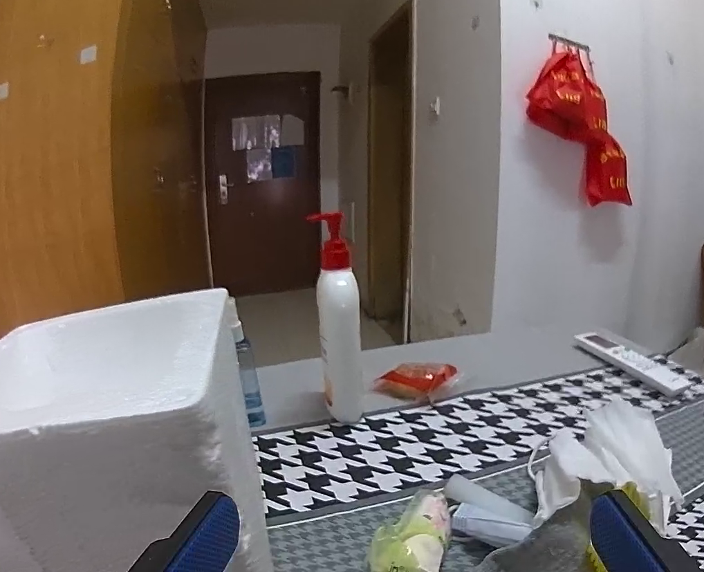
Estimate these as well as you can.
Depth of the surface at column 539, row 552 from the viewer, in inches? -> 7.0in.
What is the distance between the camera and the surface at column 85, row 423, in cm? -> 12.9cm.
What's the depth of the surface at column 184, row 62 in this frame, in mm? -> 2442mm.
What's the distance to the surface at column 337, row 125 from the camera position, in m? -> 3.739m.
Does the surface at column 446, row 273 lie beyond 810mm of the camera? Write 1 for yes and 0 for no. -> 1
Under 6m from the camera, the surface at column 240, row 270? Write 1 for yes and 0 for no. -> 1
